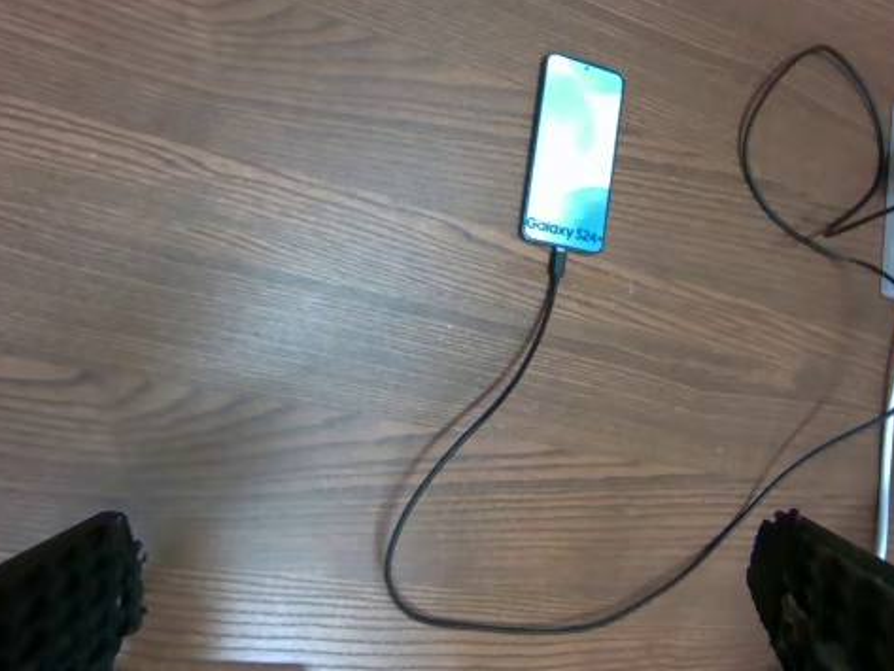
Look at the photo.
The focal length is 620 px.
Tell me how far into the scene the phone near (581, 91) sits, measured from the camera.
19.8 in
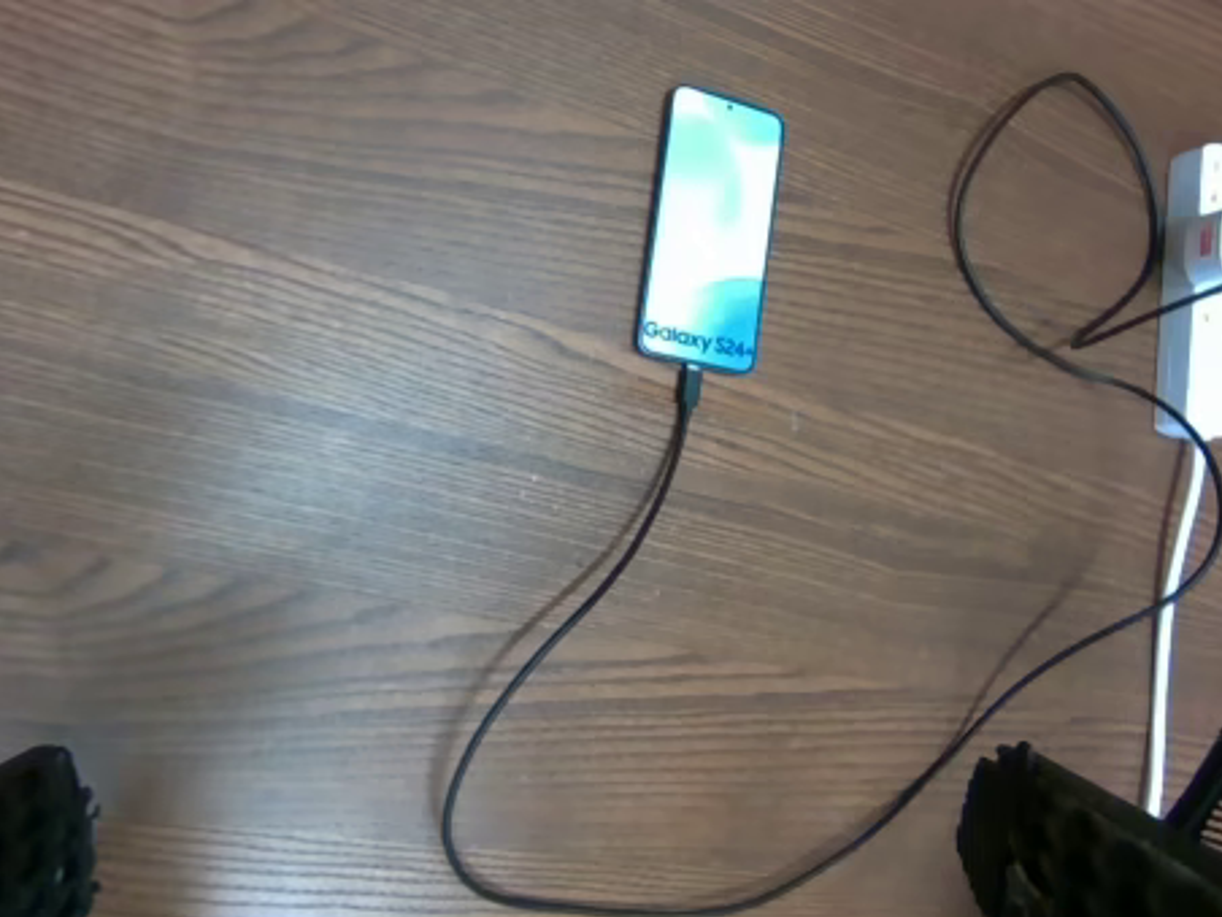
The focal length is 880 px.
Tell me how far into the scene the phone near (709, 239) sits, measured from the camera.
19.6 in
